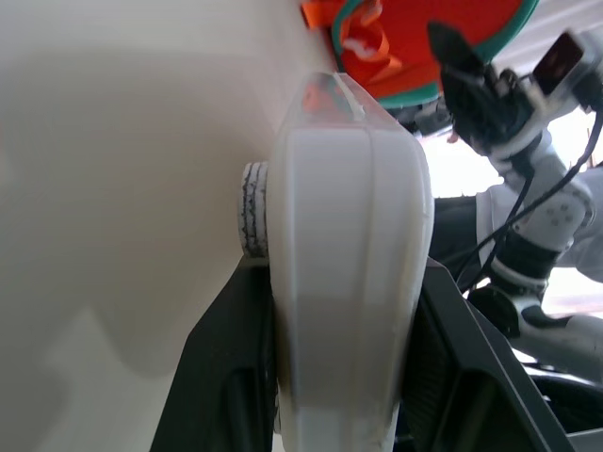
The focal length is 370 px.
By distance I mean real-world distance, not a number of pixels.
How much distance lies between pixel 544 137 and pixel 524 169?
0.103 feet

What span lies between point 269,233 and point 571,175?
0.343 metres

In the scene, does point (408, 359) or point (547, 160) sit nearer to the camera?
point (408, 359)

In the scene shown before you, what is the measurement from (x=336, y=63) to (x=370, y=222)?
1.352 ft

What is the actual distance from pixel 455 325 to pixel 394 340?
0.010 m

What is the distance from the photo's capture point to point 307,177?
0.186 feet

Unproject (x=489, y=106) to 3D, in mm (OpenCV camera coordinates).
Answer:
(143, -92, 280)

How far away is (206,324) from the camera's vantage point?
0.061 metres

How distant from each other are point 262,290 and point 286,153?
24 millimetres

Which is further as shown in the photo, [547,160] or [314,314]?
[547,160]

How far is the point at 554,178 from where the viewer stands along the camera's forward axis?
31.8 centimetres

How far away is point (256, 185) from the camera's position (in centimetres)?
7.2

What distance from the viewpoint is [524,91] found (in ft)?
0.912

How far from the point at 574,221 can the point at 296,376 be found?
0.358 metres

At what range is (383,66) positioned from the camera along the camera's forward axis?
40.9 centimetres

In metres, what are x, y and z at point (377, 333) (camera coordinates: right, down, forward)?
(0.012, 0.018, 0.061)

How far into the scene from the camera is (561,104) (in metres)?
0.274

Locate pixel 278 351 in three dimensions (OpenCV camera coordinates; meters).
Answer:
(-0.004, 0.022, 0.066)

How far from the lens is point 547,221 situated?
33.6cm

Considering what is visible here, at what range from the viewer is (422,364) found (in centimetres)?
6.1

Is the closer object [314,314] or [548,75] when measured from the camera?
[314,314]
